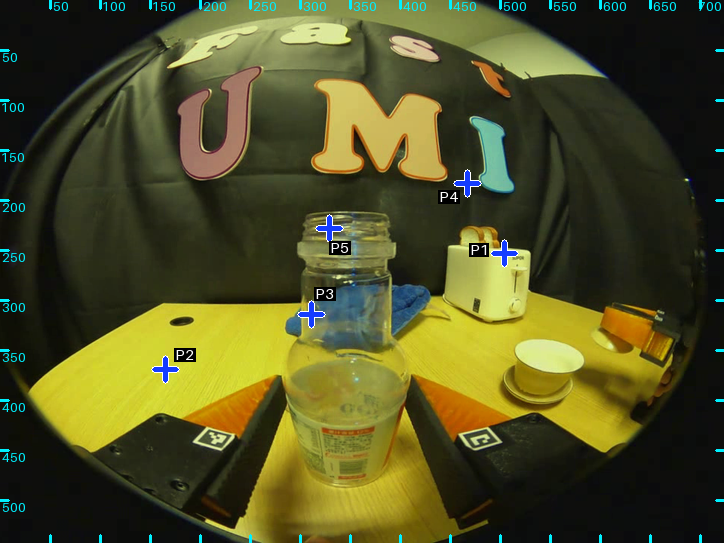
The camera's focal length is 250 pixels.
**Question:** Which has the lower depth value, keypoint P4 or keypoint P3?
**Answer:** keypoint P3

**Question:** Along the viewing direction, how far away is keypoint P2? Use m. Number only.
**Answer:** 0.209

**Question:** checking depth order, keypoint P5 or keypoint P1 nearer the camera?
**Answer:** keypoint P5

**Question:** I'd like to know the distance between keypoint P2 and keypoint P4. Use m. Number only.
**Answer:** 0.746

